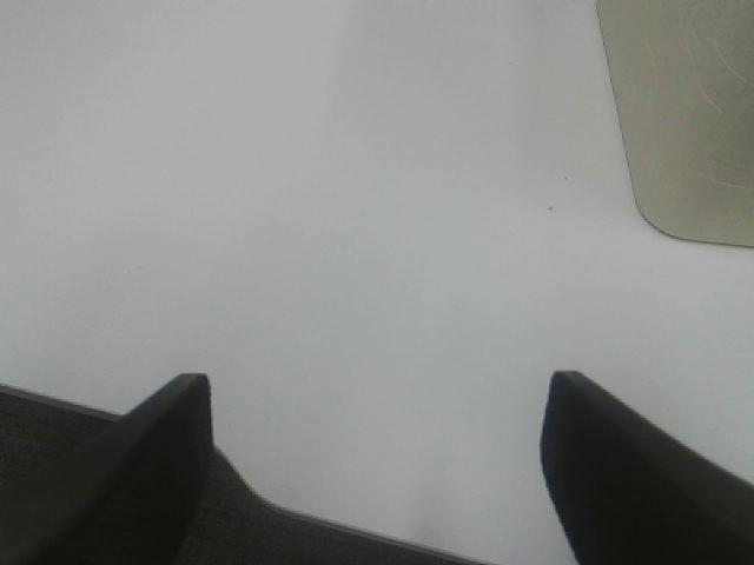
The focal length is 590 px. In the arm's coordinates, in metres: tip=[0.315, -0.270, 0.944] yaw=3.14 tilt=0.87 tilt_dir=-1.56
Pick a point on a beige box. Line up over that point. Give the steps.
Beige box: pixel (689, 119)
Spot straight below the gripper: (370, 519)
Error right in the picture: about 0.192 m
Error up in the picture: about 0.217 m
Picture right, in the arm's axes = (cos(yaw), sin(yaw)) = (cos(3.14), sin(3.14)) = (-1.000, 0.002)
Picture up, in the arm's axes = (-sin(yaw), cos(yaw)) = (-0.002, -1.000)
Move = error right * picture right + error up * picture up = 0.192 * (-1.000, 0.002) + 0.217 * (-0.002, -1.000) = (-0.192, -0.217) m
Goal = tip + move = (0.315, -0.270) + (-0.192, -0.217) = (0.123, -0.487) m
Length of the move = sqrt((-0.192)^2 + (-0.217)^2) = 0.290 m
Already lined up (within 0.02 m)? 0.290 >= 0.02, so no
